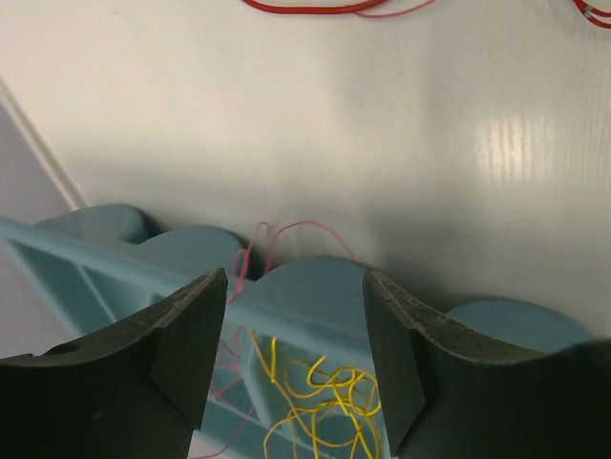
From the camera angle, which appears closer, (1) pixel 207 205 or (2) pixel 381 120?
(2) pixel 381 120

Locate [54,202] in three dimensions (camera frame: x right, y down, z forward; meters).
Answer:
(-0.292, -0.038, 0.426)

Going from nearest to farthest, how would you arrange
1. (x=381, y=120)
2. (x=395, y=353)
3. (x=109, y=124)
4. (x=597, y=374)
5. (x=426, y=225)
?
(x=597, y=374)
(x=395, y=353)
(x=381, y=120)
(x=426, y=225)
(x=109, y=124)

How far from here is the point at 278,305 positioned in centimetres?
20.7

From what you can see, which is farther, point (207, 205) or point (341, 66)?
point (207, 205)

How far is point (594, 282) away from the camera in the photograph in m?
0.20

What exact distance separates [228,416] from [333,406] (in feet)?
0.45

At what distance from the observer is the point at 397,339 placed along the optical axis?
0.298ft

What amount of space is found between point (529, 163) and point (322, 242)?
14.5 cm

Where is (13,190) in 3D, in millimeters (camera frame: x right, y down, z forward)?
(-312, -47, 391)

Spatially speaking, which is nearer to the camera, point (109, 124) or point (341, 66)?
point (341, 66)

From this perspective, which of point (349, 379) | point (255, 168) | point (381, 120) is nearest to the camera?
point (381, 120)

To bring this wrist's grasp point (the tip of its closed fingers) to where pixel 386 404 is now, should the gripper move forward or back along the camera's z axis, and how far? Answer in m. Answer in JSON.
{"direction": "back", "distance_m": 0.044}

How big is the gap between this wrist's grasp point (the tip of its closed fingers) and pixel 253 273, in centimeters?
17.1

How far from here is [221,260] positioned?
28.0 centimetres

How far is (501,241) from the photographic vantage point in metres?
0.21

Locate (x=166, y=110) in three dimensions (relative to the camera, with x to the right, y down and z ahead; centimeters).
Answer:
(-10.4, -9.1, 27.2)

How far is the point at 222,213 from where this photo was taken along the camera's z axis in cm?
31.4

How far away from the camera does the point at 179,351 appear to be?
0.309 ft

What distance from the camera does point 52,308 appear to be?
0.40 m

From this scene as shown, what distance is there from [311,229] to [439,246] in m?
0.09

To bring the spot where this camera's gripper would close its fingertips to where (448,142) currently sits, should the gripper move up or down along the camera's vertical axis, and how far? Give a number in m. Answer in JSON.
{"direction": "up", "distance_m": 0.064}

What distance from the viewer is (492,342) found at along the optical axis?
0.08 meters

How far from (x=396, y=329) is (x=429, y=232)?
152mm

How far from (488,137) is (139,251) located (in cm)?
23.9

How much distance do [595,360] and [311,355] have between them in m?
0.33

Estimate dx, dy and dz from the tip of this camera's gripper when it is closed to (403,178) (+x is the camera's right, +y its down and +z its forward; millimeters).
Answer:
(61, -49, 68)
